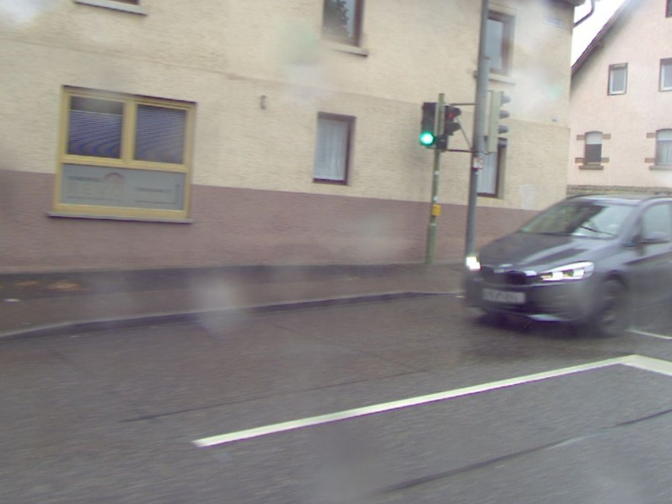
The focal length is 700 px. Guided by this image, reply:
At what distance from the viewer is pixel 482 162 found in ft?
49.0

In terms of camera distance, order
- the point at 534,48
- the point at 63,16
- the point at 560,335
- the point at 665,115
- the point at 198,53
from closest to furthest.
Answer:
1. the point at 560,335
2. the point at 63,16
3. the point at 198,53
4. the point at 534,48
5. the point at 665,115

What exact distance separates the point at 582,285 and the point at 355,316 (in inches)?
229

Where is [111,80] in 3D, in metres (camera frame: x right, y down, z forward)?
(-3.56, -2.61, 10.81)

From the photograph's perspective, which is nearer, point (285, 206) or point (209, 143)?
point (209, 143)

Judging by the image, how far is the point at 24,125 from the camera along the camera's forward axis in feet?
33.6

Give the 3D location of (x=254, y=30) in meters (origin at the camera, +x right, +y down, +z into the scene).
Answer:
(-1.44, -3.72, 11.97)

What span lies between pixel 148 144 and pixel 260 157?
77.1 inches

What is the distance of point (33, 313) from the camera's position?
10.6 m

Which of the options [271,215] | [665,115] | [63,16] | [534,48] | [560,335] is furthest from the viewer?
[665,115]

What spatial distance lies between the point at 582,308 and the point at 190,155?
21.6 feet

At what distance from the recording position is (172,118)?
1156 centimetres

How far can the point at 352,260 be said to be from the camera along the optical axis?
12.9 m

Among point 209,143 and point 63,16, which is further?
point 209,143

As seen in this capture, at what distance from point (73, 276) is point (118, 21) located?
3.93 m

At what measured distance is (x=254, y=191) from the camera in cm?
1223

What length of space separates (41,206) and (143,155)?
176cm

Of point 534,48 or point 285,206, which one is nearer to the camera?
point 285,206

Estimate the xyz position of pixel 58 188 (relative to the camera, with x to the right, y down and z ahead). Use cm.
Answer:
(-433, -95, 1070)

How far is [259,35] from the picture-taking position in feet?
39.3

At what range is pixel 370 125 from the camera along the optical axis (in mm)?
13234

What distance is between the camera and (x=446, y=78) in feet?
46.1

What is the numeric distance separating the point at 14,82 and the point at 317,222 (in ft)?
18.3
